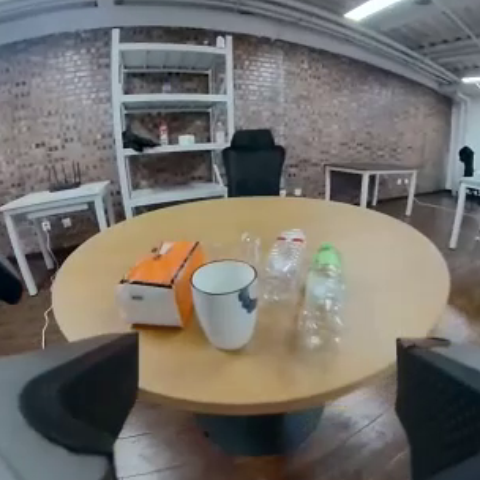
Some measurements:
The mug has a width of 7.0 centimetres.
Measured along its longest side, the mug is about 11.2 centimetres.
